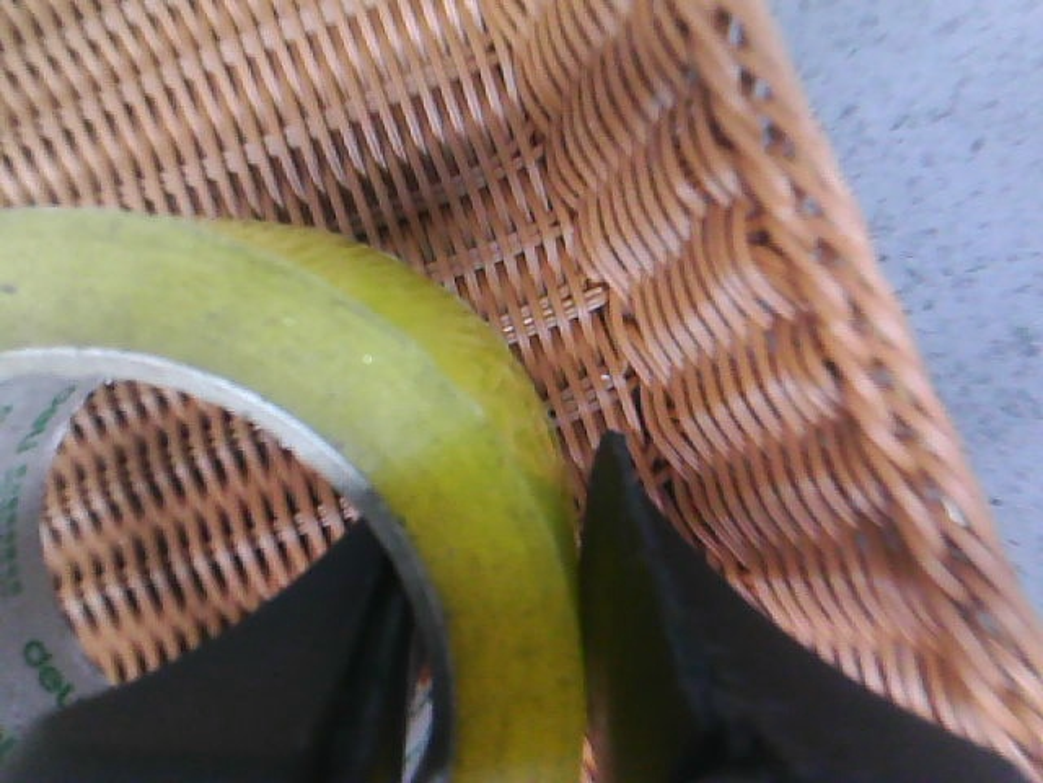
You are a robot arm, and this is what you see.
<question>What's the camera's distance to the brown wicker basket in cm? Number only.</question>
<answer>16.8</answer>
